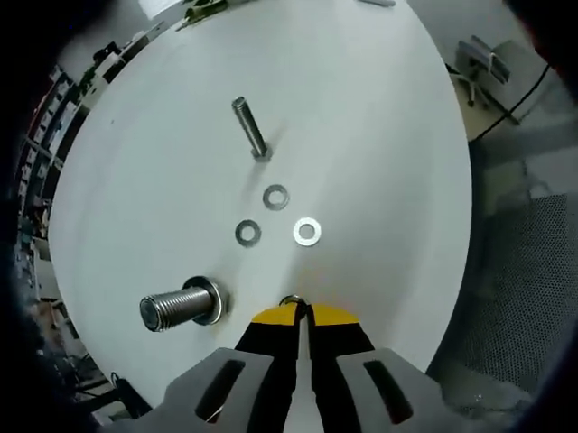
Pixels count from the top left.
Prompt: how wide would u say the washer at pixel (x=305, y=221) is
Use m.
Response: 0.019 meters

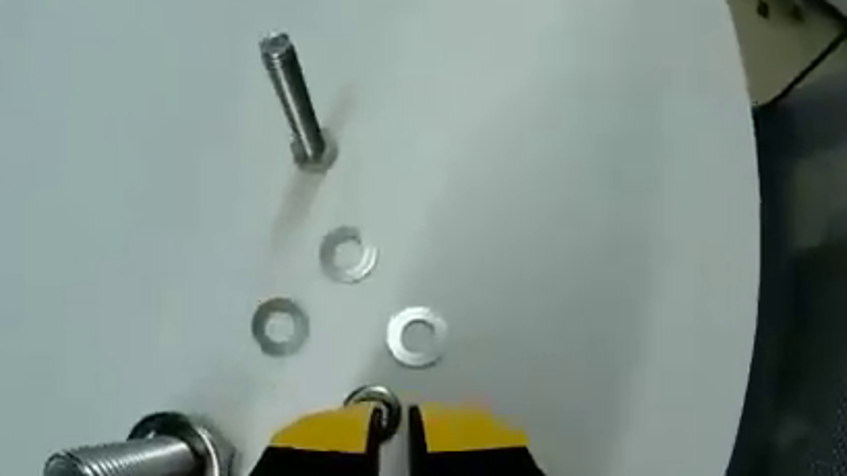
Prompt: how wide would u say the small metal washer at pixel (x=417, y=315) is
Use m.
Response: 0.019 meters

